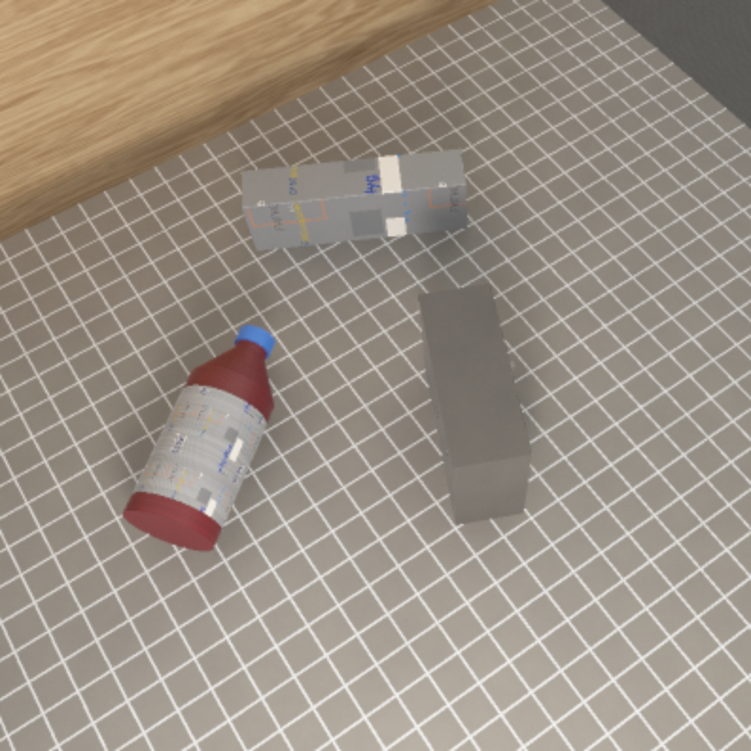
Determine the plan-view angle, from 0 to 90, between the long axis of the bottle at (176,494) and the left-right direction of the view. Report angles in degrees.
72
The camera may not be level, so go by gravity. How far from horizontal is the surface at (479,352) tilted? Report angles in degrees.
0
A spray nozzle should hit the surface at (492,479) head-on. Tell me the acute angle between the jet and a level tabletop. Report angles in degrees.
0
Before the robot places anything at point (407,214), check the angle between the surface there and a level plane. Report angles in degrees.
90
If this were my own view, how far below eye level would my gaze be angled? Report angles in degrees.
58
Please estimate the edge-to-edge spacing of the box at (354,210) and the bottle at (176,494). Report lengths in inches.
4.4
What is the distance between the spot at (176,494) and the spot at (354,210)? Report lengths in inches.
12.1
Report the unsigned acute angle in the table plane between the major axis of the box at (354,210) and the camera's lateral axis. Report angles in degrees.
4
